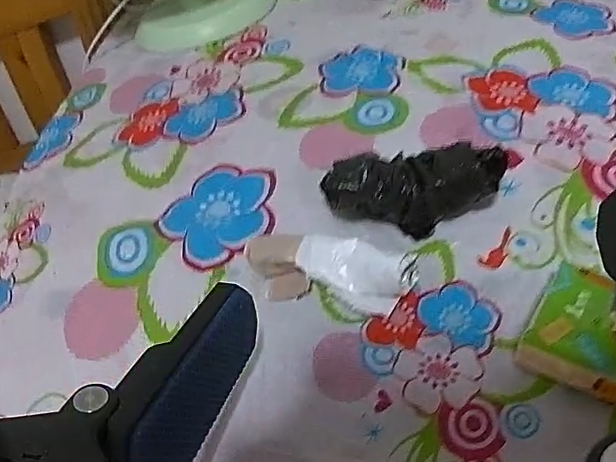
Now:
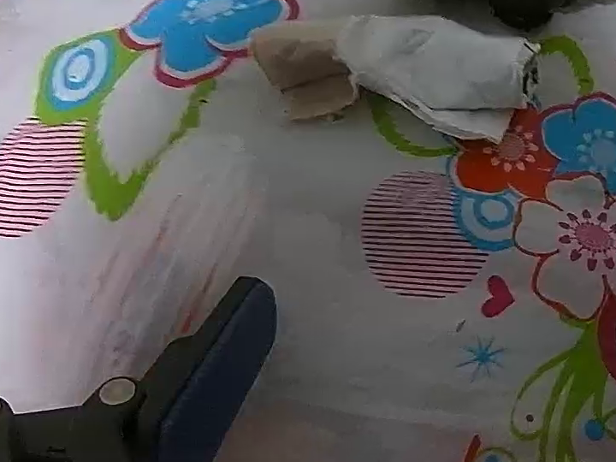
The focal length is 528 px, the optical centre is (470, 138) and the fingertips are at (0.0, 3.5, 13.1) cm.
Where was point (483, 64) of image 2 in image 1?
[380, 270]
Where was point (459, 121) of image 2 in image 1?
[368, 302]
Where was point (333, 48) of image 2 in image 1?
[294, 259]
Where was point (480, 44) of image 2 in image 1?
[378, 258]
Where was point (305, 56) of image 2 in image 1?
[278, 262]
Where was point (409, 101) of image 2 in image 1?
[340, 290]
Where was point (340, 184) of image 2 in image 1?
[300, 338]
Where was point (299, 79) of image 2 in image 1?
[276, 272]
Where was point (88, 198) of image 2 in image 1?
[146, 339]
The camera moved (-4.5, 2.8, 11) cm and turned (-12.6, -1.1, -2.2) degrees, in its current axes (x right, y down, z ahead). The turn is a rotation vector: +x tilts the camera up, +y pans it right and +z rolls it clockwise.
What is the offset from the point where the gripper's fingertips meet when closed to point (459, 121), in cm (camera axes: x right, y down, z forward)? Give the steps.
Same point in image 1: (368, 302)
Lens distortion: too large to triangulate
Depth ≈ 15.3 cm
Right of the camera = (x − centre x) × depth ÷ focal length = (459 − 470) × 15.3 ÷ 528 = -0.3 cm
Down from the camera = (y − centre y) × depth ÷ focal length = (121 − 138) × 15.3 ÷ 528 = -0.5 cm
Offset = (right, down, depth) − fingertips = (-0.3, -0.5, 15.3) − (0.0, 3.5, 13.1) = (-0.3, -4.0, 2.2) cm
Between the fingers? no
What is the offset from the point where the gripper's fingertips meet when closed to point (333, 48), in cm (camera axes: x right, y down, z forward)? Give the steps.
Same point in image 1: (294, 259)
Lens distortion: too large to triangulate
Depth ≈ 15.5 cm
Right of the camera ≈ -4.2 cm
Down from the camera ≈ -2.7 cm
Offset = (right, down, depth) − fingertips = (-4.2, -2.7, 15.5) − (0.0, 3.5, 13.1) = (-4.2, -6.2, 2.4) cm
Between the fingers? no
